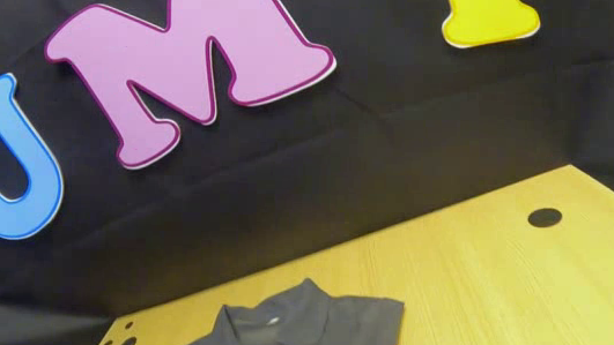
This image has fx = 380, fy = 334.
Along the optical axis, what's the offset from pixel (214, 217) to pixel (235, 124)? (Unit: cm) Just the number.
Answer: -8.6
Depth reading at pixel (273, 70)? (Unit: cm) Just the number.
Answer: 49.0
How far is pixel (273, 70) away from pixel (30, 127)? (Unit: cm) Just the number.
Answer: 41.4
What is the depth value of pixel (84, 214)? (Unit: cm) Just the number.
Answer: 58.0
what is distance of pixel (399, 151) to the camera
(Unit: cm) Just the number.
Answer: 56.6
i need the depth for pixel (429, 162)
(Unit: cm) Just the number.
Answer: 57.6
